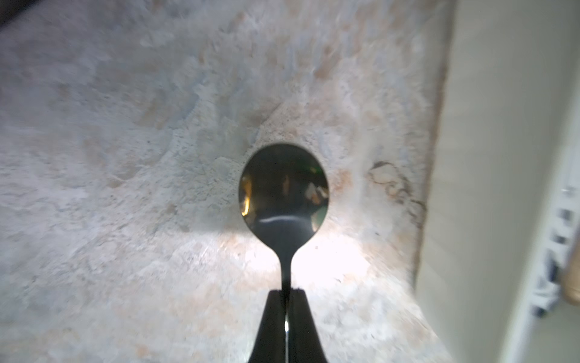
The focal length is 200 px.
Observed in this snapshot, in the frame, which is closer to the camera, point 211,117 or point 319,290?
point 211,117

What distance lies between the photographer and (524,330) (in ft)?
0.222

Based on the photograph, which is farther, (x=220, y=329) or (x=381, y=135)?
(x=220, y=329)

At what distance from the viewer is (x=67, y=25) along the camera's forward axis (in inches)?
3.97

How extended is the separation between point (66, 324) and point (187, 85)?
0.562 ft

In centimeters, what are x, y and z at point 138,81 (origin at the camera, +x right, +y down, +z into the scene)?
(-7.8, -5.1, 10.8)

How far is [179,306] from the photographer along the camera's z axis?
13.8 cm

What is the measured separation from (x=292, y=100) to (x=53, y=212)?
0.155 metres

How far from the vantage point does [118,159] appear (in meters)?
0.116

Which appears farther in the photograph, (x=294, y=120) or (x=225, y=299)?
(x=225, y=299)

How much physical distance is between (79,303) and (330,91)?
0.669ft

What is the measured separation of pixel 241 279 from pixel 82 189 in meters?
0.107

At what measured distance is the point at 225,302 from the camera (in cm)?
13.8

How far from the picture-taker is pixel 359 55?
0.357 feet

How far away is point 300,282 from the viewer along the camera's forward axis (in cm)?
13.6

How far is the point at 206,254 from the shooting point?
130 mm

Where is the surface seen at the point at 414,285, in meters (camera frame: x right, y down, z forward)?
(0.088, 0.065, 0.139)

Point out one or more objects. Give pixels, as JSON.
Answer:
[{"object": "dark spoon", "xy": [284, 188]}]
